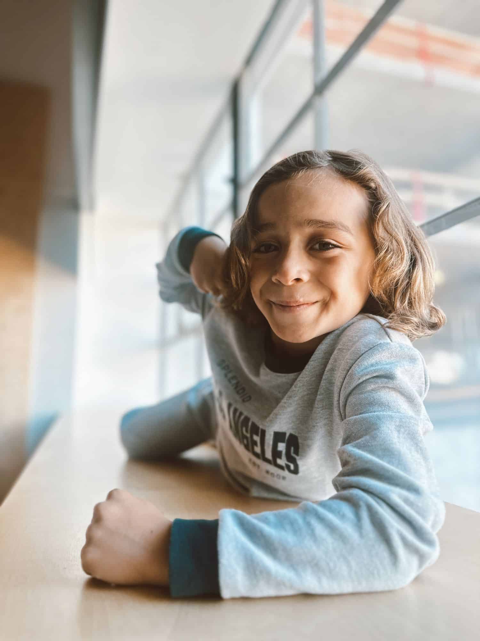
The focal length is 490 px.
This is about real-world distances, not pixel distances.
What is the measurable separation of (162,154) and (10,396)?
1.91 m

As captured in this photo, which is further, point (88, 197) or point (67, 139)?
point (88, 197)

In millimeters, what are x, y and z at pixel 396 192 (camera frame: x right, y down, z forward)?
(197, -161, 613)

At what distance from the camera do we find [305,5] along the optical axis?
179 cm

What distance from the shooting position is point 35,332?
7.34 feet

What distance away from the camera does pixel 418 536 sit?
412mm

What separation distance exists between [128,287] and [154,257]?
392mm

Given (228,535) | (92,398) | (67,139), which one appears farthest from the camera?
(92,398)

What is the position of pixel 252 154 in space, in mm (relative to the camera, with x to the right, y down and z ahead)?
(61, -786, 2305)

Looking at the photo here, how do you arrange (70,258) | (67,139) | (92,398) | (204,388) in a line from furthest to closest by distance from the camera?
(92,398) > (70,258) > (67,139) > (204,388)

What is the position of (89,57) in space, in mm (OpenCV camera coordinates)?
(-629, -1098, 2033)

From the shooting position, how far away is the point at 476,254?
0.90 m

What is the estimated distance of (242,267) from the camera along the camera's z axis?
640 millimetres

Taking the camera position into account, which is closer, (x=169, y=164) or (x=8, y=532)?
(x=8, y=532)

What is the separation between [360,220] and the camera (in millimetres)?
561

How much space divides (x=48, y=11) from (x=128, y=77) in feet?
3.02

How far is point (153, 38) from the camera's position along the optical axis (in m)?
2.14

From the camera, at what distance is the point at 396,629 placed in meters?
0.38

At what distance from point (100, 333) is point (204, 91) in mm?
2542

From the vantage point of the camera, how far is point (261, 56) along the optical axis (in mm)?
2195

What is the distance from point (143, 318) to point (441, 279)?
12.3 ft

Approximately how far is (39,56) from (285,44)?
962mm
